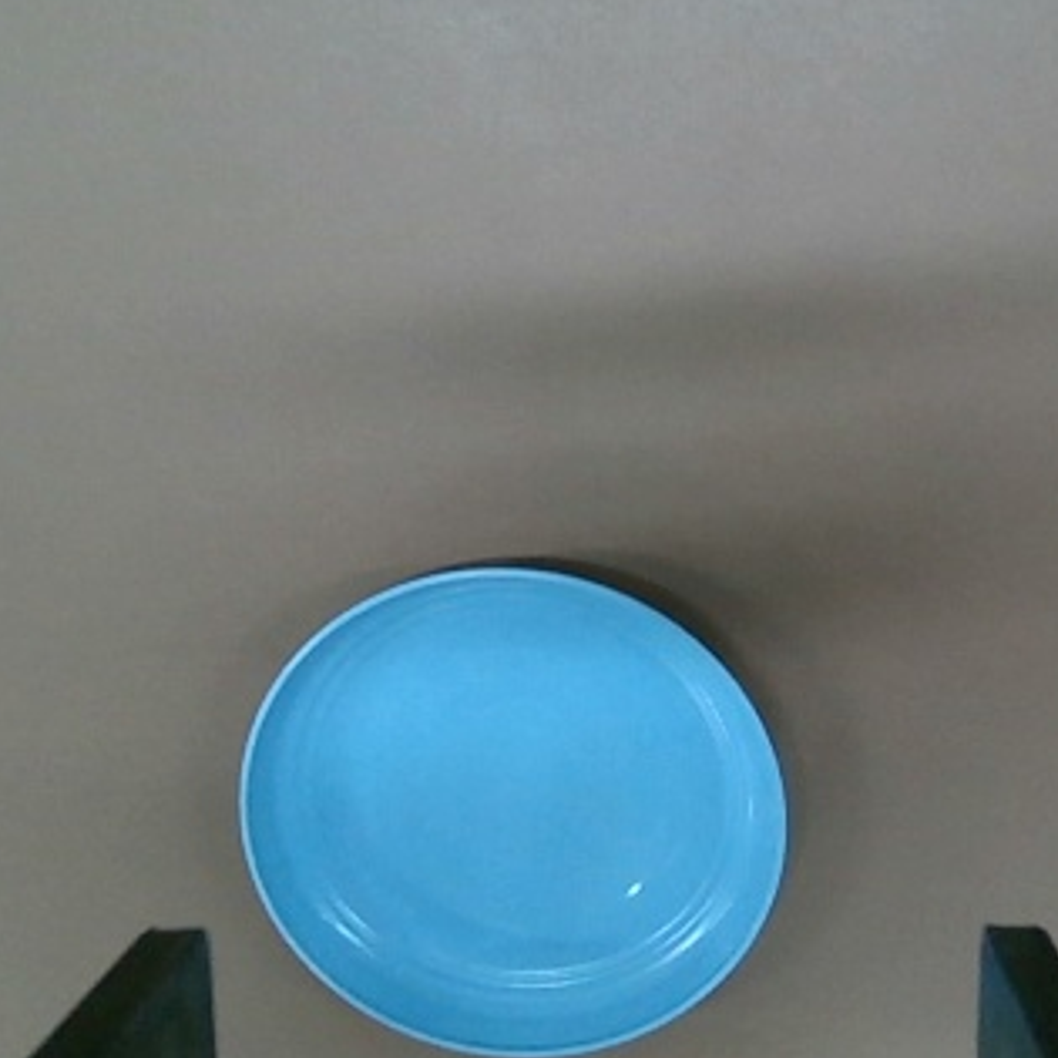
true width of the blue plate at (512, 787): 19.7 cm
